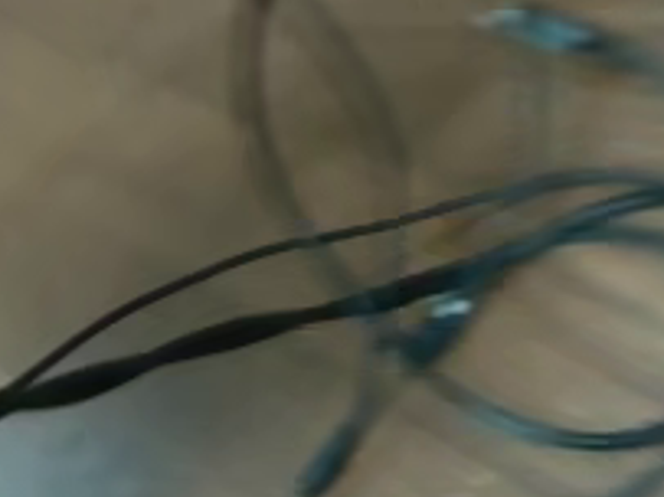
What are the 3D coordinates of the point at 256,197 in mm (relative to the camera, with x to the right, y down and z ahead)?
(-32, -21, 448)

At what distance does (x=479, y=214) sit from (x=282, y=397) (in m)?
0.11

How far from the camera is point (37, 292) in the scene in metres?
0.54

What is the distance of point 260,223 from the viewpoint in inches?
17.45

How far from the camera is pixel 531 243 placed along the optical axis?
36.0 centimetres

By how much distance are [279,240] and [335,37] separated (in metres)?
0.09

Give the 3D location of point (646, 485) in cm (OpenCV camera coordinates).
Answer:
(9.3, 7.1, 31.8)

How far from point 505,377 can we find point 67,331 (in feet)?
0.81

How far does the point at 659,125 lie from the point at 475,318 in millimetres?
87

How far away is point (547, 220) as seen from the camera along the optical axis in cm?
35.8

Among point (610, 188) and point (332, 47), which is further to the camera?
point (332, 47)

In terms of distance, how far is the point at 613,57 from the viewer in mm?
354

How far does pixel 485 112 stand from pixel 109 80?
0.745ft

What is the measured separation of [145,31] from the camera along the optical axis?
0.52m

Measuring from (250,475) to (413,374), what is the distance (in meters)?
0.09

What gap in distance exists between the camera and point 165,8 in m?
0.51

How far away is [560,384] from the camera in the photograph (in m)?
0.34

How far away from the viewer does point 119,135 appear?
517 mm

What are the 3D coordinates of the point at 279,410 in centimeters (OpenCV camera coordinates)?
(-2.1, 6.4, 41.7)

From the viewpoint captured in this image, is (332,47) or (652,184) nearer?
(652,184)

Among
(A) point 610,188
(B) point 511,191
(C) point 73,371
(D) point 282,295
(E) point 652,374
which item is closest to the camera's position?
(E) point 652,374

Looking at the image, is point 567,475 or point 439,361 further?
point 439,361

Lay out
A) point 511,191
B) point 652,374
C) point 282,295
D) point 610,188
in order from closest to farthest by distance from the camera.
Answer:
point 652,374, point 610,188, point 511,191, point 282,295
